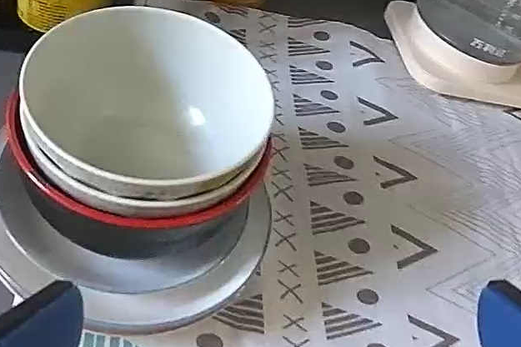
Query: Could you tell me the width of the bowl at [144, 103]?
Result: 15.1cm
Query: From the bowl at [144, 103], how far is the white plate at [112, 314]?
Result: roughly 15.0cm
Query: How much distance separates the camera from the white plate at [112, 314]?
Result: About 33.8cm from the camera.
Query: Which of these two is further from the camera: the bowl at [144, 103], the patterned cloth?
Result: The patterned cloth lies farther out.
